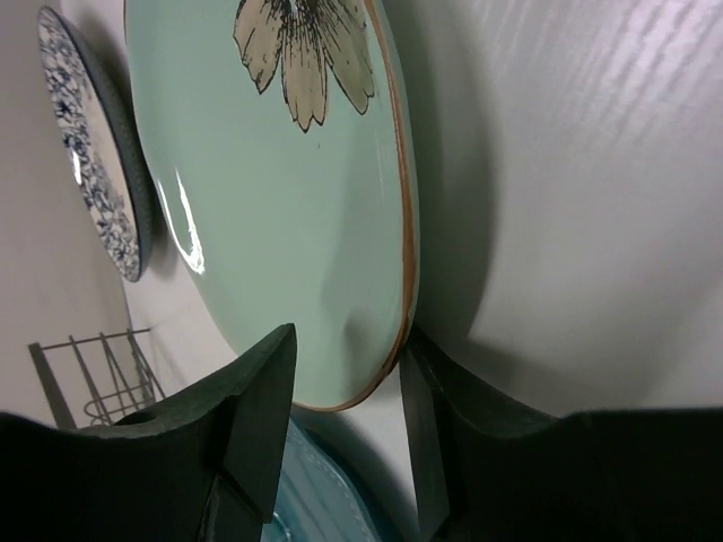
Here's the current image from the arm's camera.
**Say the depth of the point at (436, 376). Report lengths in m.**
0.094 metres.

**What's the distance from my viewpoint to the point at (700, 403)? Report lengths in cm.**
8.9 centimetres.

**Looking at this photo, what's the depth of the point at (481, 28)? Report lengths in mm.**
100 millimetres.

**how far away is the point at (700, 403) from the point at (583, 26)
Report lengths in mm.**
78 millimetres.

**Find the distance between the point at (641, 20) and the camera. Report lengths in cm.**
7.7 centimetres.

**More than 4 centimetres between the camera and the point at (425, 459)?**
Yep.

